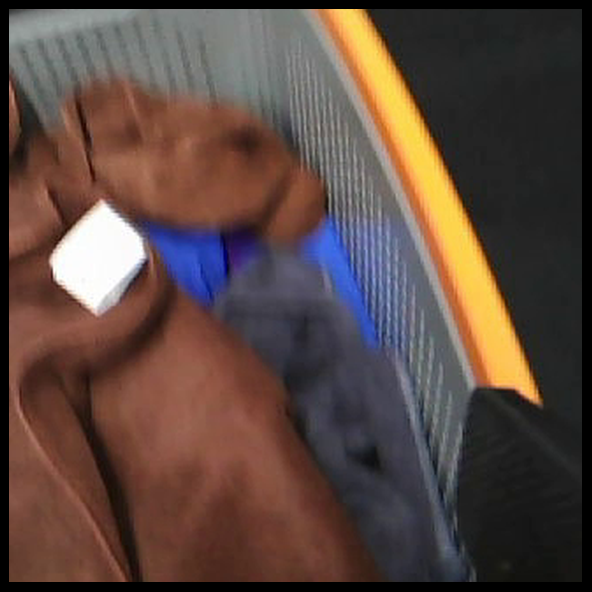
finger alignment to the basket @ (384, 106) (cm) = right 6.1 / up 0.9
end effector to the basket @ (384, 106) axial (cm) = 17.4
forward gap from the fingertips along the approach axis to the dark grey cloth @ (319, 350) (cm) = 22.6
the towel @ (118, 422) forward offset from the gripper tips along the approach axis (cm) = 18.3
